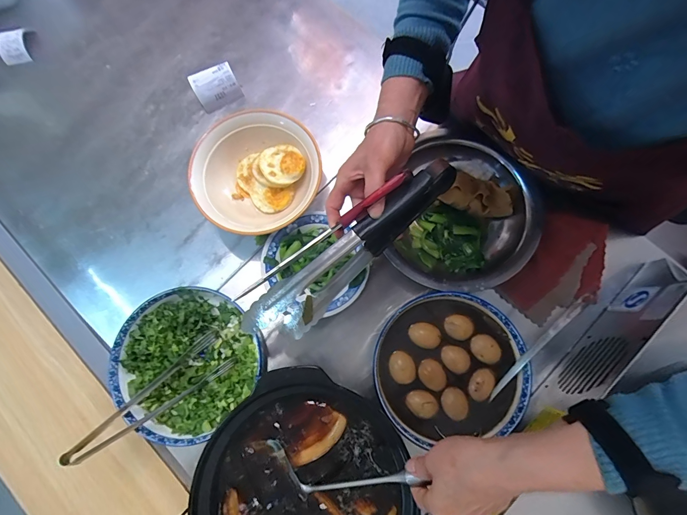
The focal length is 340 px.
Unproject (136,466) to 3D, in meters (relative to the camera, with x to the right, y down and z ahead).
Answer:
(-0.321, 0.324, 0.519)

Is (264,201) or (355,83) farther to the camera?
(355,83)

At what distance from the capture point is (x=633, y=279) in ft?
1.81

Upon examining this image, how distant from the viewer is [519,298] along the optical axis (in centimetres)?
55.3

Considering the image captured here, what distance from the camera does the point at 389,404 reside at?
1.606ft

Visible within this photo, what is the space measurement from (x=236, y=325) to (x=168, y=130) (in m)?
0.41

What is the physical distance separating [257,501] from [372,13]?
1.88 metres

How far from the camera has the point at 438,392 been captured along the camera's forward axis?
49.5 cm

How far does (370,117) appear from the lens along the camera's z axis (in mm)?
646

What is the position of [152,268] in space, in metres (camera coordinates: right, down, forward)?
(-0.336, 0.020, 0.591)

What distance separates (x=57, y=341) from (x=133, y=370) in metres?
0.16

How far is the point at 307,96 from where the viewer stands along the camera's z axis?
650 millimetres

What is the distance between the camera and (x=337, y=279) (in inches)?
17.05

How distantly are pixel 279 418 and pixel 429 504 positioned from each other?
0.23 metres

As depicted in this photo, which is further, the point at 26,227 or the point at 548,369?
the point at 26,227

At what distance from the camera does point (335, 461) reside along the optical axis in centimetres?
46.6

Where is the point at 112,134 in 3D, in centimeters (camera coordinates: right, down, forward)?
(-43.1, -23.1, 62.7)

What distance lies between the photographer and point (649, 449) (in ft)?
0.79

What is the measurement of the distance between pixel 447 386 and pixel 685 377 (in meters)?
0.28

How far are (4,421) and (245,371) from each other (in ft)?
1.30

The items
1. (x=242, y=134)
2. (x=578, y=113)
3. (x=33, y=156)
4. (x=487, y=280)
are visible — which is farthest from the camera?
(x=33, y=156)

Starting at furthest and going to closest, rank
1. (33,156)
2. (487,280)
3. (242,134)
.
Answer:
(33,156) > (242,134) > (487,280)

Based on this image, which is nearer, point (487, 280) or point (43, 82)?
point (487, 280)
